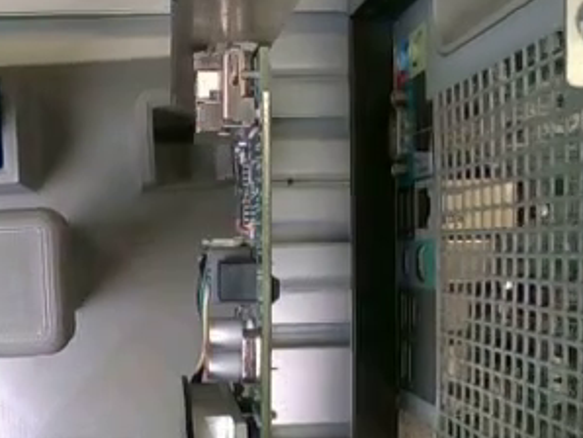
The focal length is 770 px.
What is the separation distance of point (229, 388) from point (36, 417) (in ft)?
0.510

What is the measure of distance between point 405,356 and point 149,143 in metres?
0.118

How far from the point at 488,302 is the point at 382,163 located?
88mm

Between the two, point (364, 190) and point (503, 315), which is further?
point (364, 190)

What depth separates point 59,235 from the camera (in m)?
0.149

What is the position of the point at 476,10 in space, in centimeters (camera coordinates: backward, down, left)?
(-24.0, -5.9, -5.2)

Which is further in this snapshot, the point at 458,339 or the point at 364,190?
the point at 364,190

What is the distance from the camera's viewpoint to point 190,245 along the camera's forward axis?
292 millimetres

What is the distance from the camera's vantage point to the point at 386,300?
0.292 m

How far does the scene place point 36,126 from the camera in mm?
283

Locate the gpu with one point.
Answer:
[243, 309]

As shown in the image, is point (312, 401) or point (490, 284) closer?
point (490, 284)

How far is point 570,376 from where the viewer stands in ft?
0.582

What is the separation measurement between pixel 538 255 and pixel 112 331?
15.9cm

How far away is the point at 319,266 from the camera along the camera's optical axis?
304mm

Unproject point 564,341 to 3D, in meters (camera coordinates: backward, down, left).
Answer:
(-0.179, 0.027, -0.059)

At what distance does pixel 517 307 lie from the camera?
20.2cm

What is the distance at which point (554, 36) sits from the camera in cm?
18.5
